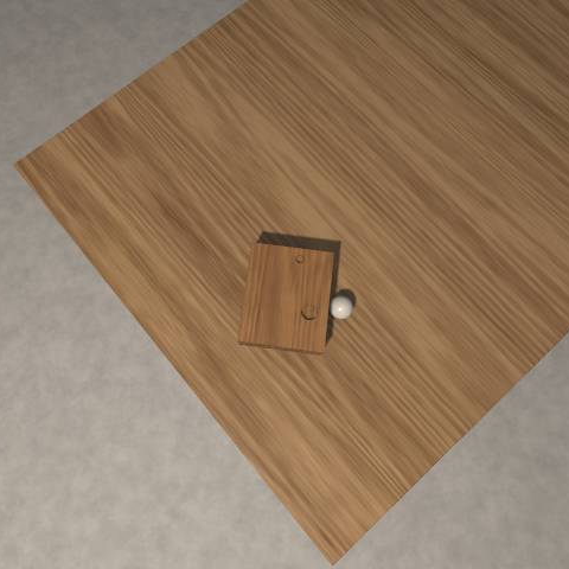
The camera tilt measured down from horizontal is 76 degrees.
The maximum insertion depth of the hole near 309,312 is 0.7 centimetres.
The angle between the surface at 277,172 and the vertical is 90 degrees.
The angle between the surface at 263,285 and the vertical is 90 degrees.
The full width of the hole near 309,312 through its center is 2.6 centimetres.
